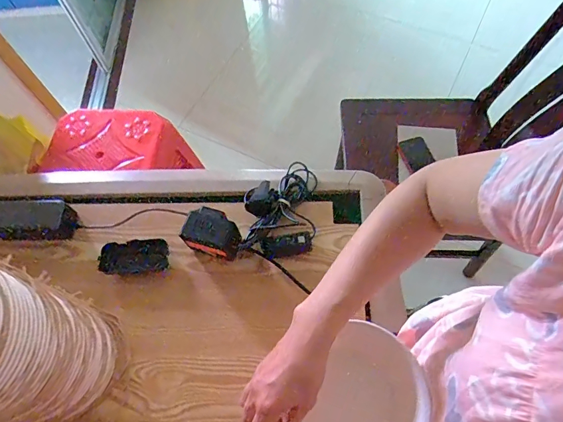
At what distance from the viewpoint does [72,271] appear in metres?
0.65

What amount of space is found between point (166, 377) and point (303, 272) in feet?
0.82

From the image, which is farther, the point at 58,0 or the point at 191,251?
the point at 58,0

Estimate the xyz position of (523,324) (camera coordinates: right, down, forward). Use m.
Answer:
(0.182, 0.086, 0.299)

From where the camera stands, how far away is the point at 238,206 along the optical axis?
26.77 inches

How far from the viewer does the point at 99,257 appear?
63.5 cm

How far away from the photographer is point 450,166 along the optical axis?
0.41 m

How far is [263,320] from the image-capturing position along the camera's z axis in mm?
591

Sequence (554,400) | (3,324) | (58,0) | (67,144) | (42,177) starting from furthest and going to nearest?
1. (58,0)
2. (67,144)
3. (42,177)
4. (3,324)
5. (554,400)

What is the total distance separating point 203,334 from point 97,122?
27.43 inches

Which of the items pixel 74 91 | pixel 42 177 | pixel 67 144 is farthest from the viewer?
pixel 74 91

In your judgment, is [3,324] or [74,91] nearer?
[3,324]

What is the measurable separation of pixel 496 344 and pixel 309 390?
18.0 centimetres

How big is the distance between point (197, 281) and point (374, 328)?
299mm

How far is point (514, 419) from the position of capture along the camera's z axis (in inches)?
10.79

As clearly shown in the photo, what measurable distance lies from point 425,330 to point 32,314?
0.47 metres

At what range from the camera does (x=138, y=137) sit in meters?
1.00

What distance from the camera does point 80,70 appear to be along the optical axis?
196.2 cm

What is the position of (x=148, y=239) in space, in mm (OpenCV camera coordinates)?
(-217, 47, 649)

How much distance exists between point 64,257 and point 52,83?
5.984 feet

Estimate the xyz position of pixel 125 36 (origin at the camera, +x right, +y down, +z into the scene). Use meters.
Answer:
(-0.791, -0.885, 2.010)

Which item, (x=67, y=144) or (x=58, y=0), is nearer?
(x=67, y=144)

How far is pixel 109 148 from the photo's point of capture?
98.2cm
